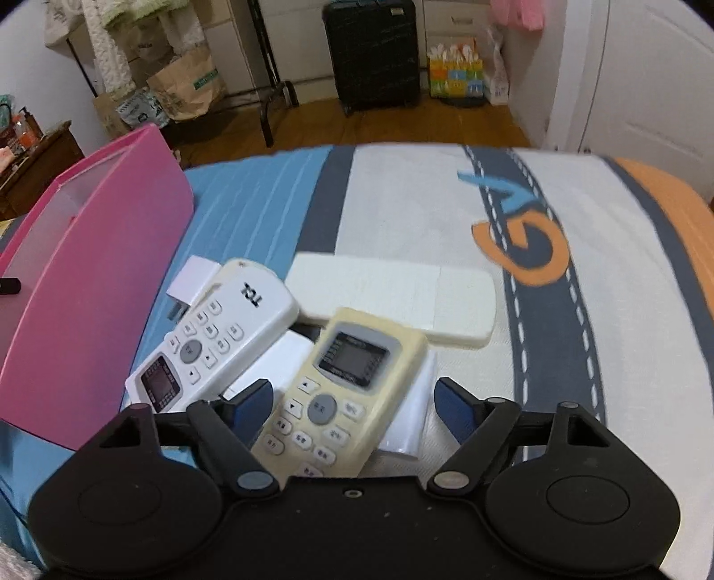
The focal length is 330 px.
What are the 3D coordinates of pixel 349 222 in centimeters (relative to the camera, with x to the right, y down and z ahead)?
(-0.4, -7.3, 26.9)

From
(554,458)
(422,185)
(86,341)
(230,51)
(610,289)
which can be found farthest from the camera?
(230,51)

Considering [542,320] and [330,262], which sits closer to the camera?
[542,320]

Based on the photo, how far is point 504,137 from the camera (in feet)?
3.61

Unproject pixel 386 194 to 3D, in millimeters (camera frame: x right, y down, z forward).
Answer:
(28, -104, 284)

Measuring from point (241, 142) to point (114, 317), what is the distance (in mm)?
1347

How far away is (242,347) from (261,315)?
0.02m

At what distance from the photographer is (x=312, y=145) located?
3.864 feet

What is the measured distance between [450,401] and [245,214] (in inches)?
10.40

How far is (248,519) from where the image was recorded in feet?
0.15

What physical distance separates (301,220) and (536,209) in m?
0.20

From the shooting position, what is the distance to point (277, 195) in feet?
1.02

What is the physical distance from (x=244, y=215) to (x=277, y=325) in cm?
17.0

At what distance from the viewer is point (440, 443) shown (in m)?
0.17

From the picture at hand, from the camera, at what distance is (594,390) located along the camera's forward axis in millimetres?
162

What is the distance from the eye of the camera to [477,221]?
0.25 metres

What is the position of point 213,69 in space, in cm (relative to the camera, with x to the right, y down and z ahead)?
(-65.2, -111.7, 113.7)

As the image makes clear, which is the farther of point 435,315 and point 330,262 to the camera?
point 330,262

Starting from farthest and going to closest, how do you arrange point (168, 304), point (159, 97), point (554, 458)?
point (159, 97) → point (168, 304) → point (554, 458)

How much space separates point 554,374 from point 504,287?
6.8cm

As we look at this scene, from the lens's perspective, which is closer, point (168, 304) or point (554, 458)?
point (554, 458)

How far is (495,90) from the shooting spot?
1.20 m

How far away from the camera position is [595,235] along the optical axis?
0.726 feet
